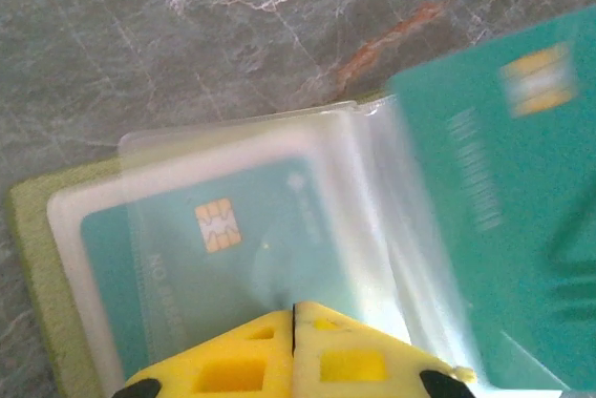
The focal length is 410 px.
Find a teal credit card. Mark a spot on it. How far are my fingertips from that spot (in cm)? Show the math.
Where the fingertips would meet: pixel (301, 327), depth ≈ 9.4 cm
Teal credit card: pixel (234, 247), depth ≈ 9.6 cm
Ahead = object depth - fingertip depth = 9.6 - 9.4 = 0.2 cm
Right of the fingertips ≈ -1.5 cm
Down from the fingertips ≈ -1.8 cm
Distance = √(ahead² + right² + down²) = √(0.2² + (-1.5)² + (-1.8)²) = 2.4 cm
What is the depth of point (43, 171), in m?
0.090
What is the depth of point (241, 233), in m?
0.097
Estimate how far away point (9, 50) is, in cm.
9.1
